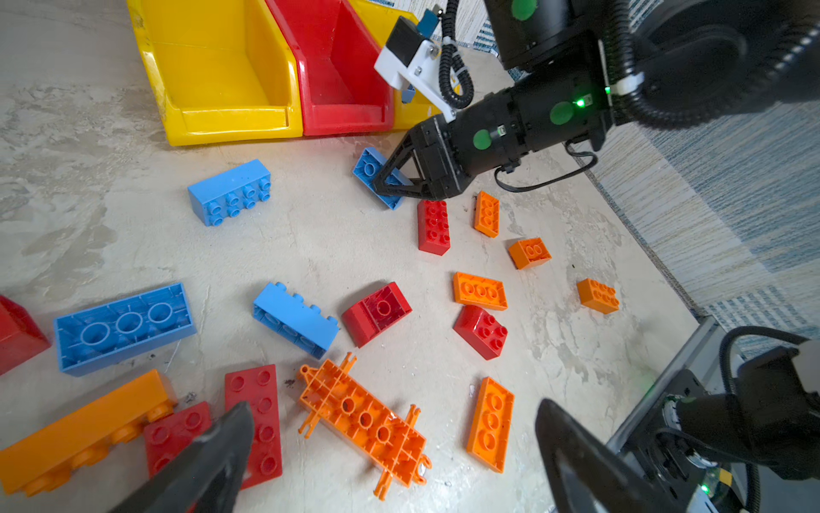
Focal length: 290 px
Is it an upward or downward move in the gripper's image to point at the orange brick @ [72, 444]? down
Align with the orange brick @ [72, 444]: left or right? left
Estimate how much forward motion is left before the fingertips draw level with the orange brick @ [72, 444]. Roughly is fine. around 0.02 metres
